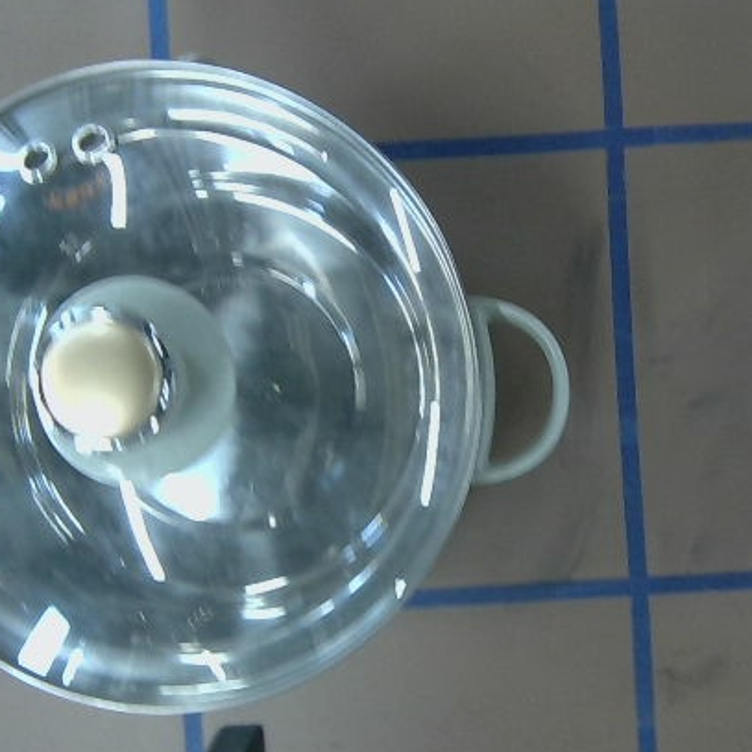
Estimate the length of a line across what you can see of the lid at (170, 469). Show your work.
Real span: about 25.0 cm
Endpoints: (170, 63), (170, 710)
Span in pixels = 710 - 63 = 647 px
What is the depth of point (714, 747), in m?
0.46
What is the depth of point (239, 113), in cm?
34.6
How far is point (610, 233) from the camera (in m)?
0.45
